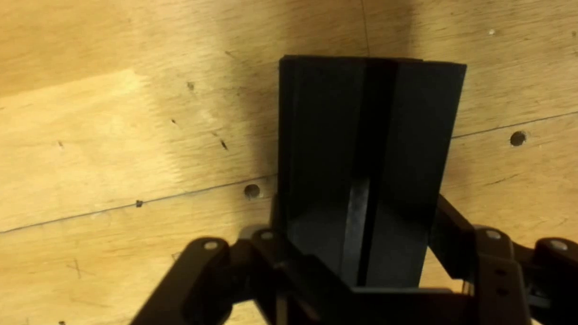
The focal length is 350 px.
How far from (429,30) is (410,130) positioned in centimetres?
7.8

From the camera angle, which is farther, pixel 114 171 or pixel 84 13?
pixel 114 171

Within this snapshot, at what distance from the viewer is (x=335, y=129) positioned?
134 millimetres

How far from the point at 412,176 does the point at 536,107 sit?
0.365 ft

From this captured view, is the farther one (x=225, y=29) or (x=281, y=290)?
(x=225, y=29)

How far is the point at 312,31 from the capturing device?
18.0 centimetres

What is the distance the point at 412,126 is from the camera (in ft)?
0.438

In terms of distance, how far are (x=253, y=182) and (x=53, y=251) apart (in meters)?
0.137

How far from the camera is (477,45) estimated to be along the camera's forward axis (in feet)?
0.603

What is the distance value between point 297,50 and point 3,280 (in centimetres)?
24.1

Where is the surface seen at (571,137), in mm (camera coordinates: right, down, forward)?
(166, -15, 203)

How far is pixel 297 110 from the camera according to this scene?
13.3cm

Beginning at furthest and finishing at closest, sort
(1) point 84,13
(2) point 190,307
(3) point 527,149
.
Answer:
(3) point 527,149, (1) point 84,13, (2) point 190,307

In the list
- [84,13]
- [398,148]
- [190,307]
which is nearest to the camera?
[190,307]

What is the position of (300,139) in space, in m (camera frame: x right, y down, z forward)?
(0.005, -0.009, 0.137)

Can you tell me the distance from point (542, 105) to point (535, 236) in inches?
3.48

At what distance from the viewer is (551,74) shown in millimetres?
190

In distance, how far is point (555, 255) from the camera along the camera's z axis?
108mm

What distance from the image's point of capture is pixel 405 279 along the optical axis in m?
0.161

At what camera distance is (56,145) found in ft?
0.653

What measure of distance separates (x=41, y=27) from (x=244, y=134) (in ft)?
0.376

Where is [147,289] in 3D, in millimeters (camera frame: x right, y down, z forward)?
(-96, 86, 236)

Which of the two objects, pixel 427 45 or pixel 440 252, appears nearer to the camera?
pixel 440 252
